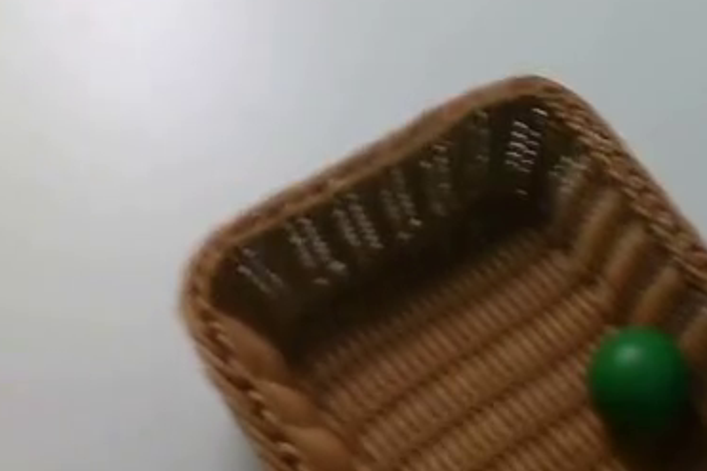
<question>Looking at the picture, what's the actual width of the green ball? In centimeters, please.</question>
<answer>4.3 centimetres</answer>
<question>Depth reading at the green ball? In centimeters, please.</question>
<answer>50.2 centimetres</answer>
